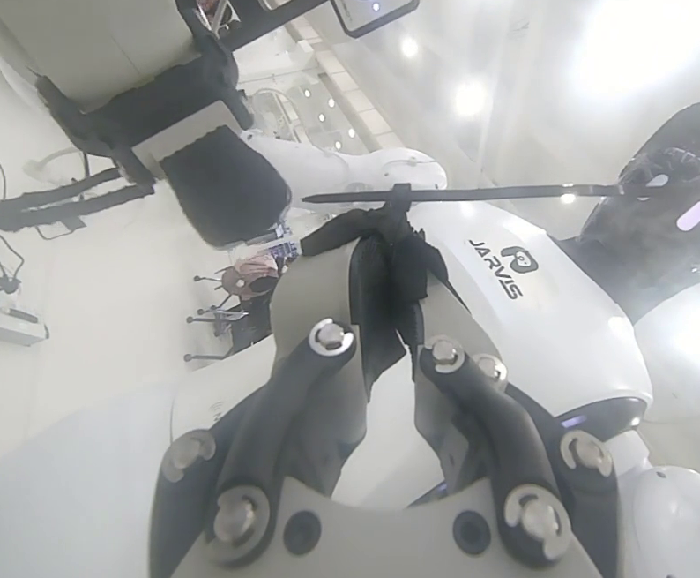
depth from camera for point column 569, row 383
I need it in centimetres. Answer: 31 cm
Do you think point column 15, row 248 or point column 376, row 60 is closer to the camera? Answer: Point column 15, row 248
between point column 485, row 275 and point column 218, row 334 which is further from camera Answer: Point column 218, row 334
